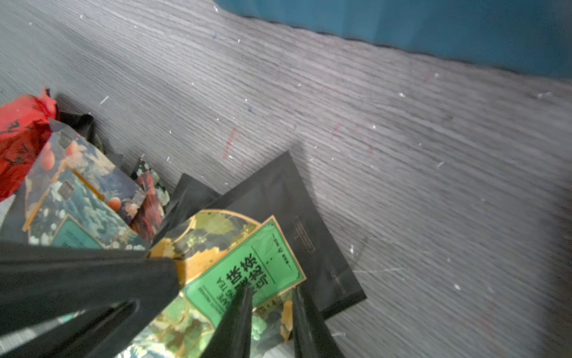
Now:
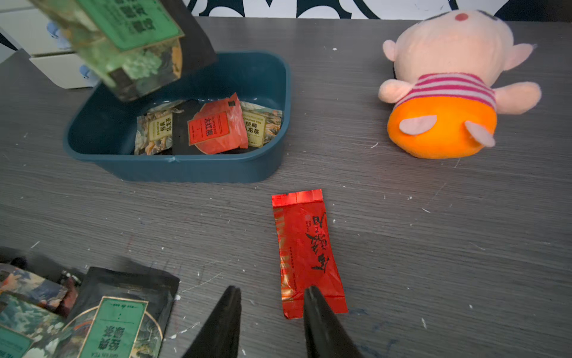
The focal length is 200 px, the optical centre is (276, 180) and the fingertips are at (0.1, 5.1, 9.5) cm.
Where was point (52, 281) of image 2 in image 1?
[124, 172]
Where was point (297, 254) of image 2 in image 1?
out of view
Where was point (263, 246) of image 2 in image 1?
[522, 255]
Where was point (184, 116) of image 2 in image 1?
out of view
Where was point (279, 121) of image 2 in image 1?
out of view
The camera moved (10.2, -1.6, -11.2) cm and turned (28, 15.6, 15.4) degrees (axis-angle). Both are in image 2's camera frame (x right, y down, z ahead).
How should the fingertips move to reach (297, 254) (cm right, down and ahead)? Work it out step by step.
In image 1: out of view, so can't triangulate
Depth by eye ~ 18.5 cm
Right of the camera ~ 1.9 cm
Down from the camera ~ 6.3 cm
Offset = (right, down, depth) - fingertips = (1.9, 6.3, 18.5) - (0.1, 5.1, 9.5) = (1.8, 1.2, 9.0) cm
Between the fingers? no
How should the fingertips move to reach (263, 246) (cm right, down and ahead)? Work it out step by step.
In image 1: (522, 255)
Lens distortion: small
Without the rotation = (522, 255) rotated by (-28, -15.6, -15.4) degrees = (474, 287)
Disparity in x = 474 - 263 = 211 px
Pixels from centre = 474 - 276 = 198 px
Depth = (focal length * move right - pixels from centre * move ahead) / disparity = (200 * 10.2 - 198 * (-11.2)) / 211 = (2040 - (-2217.6)) / 211 = 4257.6 / 211 = 20.2 cm
Right of the camera ~ -1.3 cm
Down from the camera ~ 6.2 cm
Offset = (right, down, depth) - fingertips = (-1.3, 6.2, 20.2) - (0.1, 5.1, 9.5) = (-1.4, 1.1, 10.7) cm
Between the fingers? no
